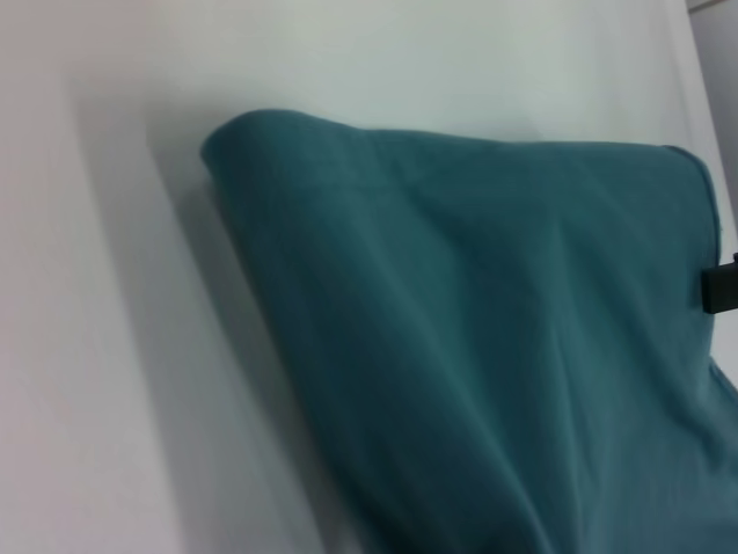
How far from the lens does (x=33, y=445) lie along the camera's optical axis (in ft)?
0.42

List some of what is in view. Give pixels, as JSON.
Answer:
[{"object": "shirt", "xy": [486, 335]}]

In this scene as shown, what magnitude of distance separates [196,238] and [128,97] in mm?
34

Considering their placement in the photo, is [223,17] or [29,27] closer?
[29,27]

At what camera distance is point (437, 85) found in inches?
10.46

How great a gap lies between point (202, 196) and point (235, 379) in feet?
0.15

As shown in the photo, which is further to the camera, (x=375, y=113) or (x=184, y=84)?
(x=375, y=113)

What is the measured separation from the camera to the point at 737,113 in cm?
66.0

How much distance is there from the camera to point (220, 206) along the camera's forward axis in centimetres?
17.3

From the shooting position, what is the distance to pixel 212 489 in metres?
0.16

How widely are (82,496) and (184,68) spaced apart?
0.10 meters

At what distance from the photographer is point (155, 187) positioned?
0.521 feet

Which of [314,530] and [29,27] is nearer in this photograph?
[29,27]

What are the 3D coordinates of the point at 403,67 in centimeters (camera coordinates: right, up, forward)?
(1.2, 7.3, 24.9)

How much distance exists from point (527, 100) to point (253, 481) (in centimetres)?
23.1

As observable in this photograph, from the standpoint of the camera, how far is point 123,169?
15.3cm

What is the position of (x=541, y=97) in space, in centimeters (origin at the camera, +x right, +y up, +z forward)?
(8.2, 8.6, 34.1)

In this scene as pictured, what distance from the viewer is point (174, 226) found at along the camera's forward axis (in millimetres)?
160
